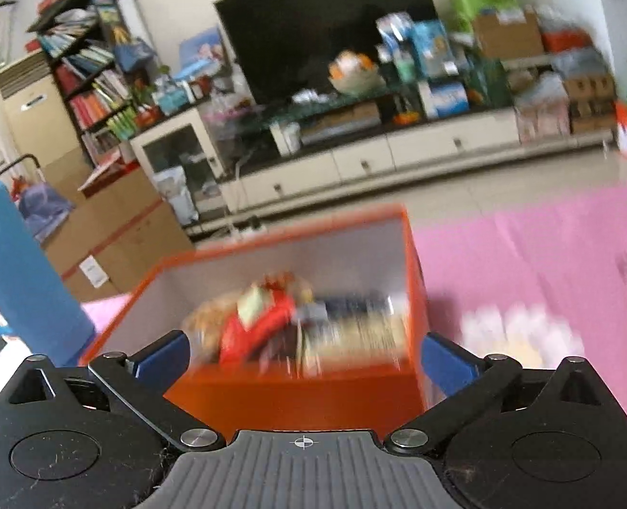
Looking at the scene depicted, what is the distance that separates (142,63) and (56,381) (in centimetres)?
233.4

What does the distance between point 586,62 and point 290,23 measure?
4.512 ft

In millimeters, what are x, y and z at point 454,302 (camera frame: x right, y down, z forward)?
(137, 47, 327)

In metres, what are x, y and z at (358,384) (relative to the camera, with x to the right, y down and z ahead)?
(0.024, 0.068, 0.178)

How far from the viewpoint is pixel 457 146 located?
1349 mm

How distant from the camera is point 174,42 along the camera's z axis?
6.162ft

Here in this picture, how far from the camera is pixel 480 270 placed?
0.35 m

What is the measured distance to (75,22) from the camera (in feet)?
4.97

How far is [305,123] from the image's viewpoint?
1580 millimetres

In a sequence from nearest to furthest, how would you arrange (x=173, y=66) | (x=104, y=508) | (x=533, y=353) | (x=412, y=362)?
1. (x=104, y=508)
2. (x=412, y=362)
3. (x=533, y=353)
4. (x=173, y=66)

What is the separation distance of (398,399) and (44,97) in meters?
2.72

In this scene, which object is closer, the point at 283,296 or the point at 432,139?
the point at 283,296

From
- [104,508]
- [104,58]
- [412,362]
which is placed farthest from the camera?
[104,58]

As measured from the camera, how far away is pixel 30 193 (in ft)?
4.30

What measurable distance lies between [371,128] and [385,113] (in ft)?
0.35

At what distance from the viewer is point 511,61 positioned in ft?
3.90

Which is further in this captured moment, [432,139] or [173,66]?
[173,66]

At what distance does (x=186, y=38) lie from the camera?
6.090 ft

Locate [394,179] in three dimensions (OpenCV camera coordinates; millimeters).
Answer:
(346, -318, 1467)

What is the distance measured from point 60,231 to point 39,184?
404 mm

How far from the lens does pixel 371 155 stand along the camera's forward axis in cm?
144.6

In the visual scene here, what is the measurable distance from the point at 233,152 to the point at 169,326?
4.946 feet

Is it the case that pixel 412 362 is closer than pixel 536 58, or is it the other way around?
pixel 412 362
